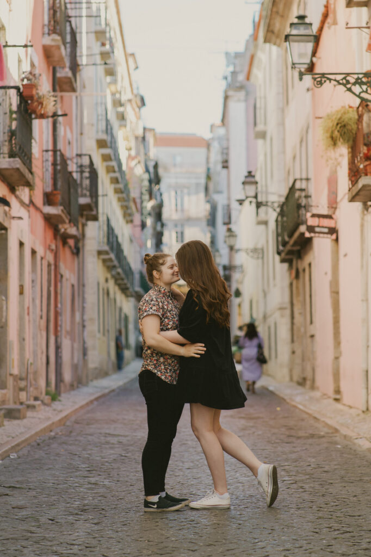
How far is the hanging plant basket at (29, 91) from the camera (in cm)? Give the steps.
Opposite edges: (28, 83), (28, 101)
Actual size ≈ 29.8 cm
Apparent size = 101 - 83 = 18 px
Focal length ≈ 950 px
Depth = focal length · actual size / apparent size = 950 · 29.8 / 18 = 1572.8 cm
